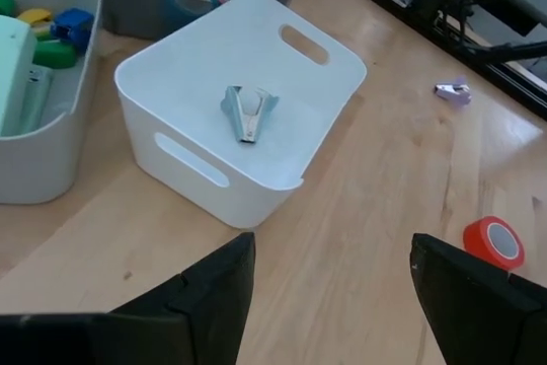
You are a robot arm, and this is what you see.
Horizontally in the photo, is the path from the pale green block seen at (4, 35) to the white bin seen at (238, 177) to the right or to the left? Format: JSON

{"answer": "right"}

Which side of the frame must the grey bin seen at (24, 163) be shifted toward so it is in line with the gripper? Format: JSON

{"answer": "right"}

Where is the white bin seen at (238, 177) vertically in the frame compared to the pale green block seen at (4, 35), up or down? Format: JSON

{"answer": "down"}

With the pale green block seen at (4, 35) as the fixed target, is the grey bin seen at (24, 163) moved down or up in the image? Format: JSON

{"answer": "up"}

